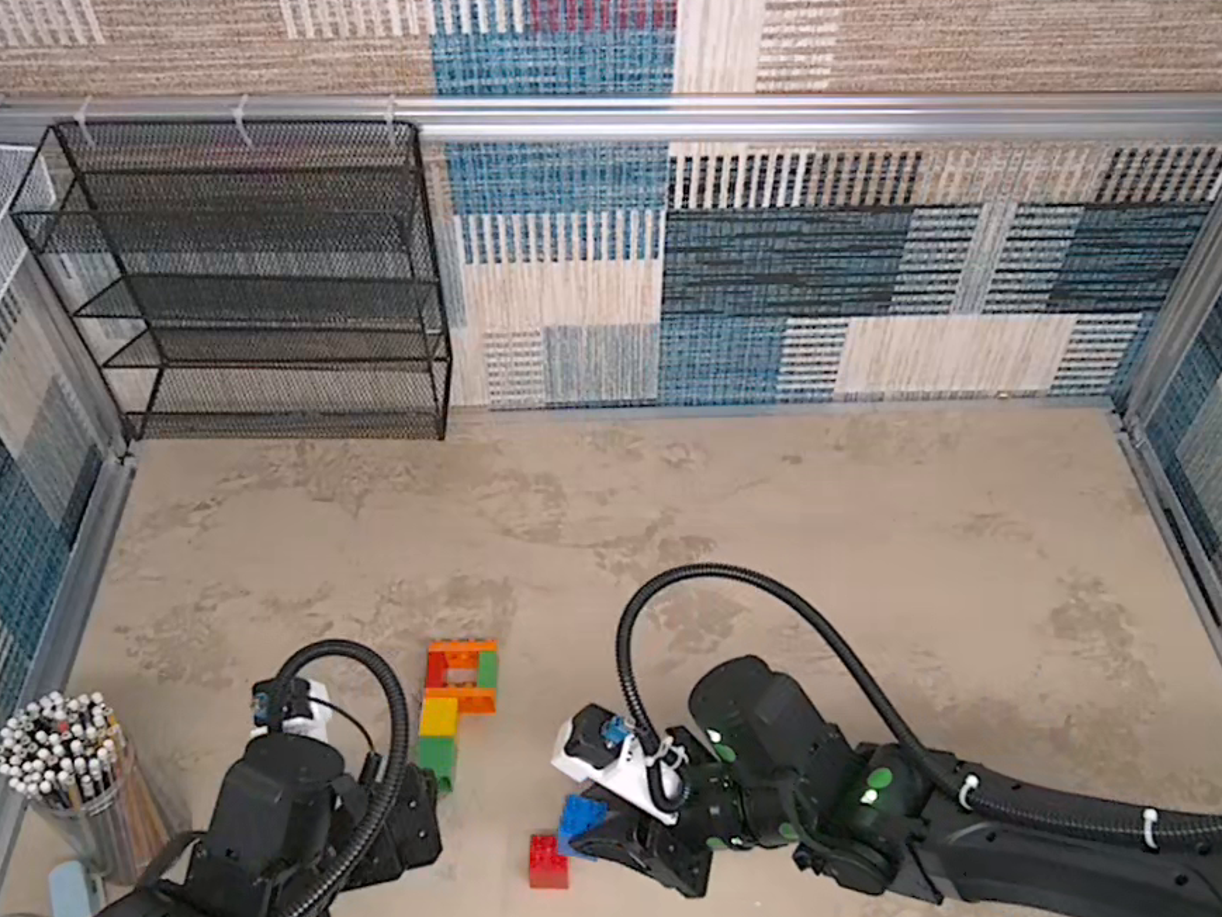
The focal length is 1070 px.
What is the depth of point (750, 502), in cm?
116.1
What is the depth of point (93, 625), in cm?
107.1
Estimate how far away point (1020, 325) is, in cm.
120.4
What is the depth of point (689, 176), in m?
1.04
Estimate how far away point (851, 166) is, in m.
1.04
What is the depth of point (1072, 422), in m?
1.22
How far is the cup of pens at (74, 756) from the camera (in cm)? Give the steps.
Edge pixels: (23, 705), (124, 807)
Real size ≈ 10.6 cm
Size in the image = √((124 - 23)² + (807 - 705)²) = 144 px
Depth = focal length · real size / size in the image = 1070 · 10.6 / 144 = 78.8 cm
